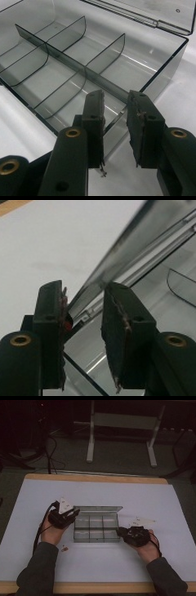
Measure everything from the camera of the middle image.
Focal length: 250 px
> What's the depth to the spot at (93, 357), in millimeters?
Somewhere near 189mm.
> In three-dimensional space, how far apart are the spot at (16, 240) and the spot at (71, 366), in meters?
approx 0.204m
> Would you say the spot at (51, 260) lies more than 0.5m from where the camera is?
No.
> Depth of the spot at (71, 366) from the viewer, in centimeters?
Looks like 14.3cm.
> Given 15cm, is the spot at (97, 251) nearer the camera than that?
No.
